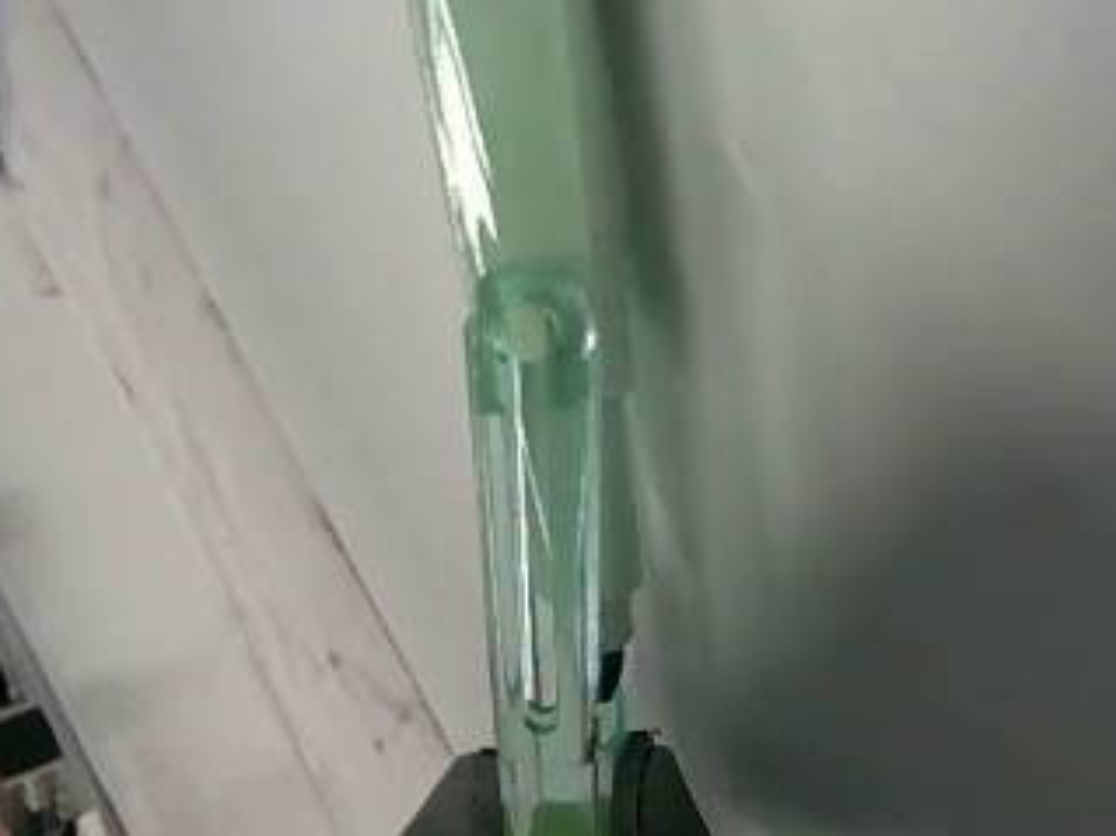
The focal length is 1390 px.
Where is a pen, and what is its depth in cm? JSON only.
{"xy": [533, 274], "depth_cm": 11.8}
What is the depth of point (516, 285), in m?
0.118
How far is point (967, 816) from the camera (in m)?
0.118
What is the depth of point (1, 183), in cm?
33.2
